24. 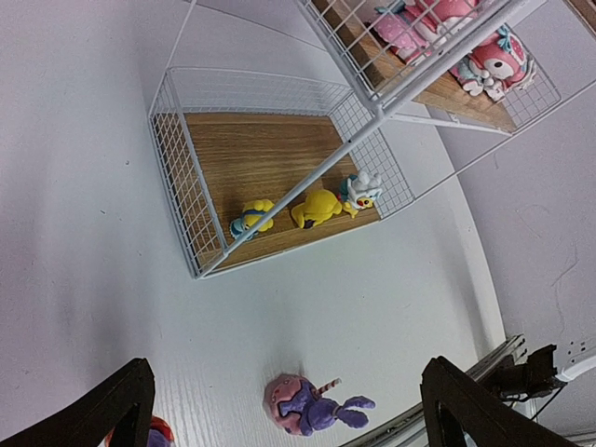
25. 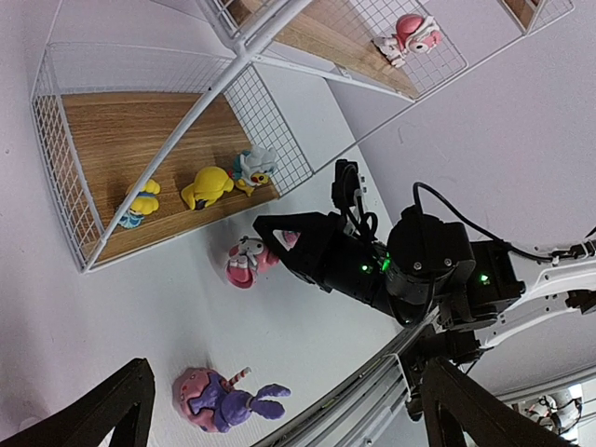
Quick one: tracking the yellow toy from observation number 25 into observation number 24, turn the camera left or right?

right

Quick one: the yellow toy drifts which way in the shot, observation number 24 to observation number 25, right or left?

left

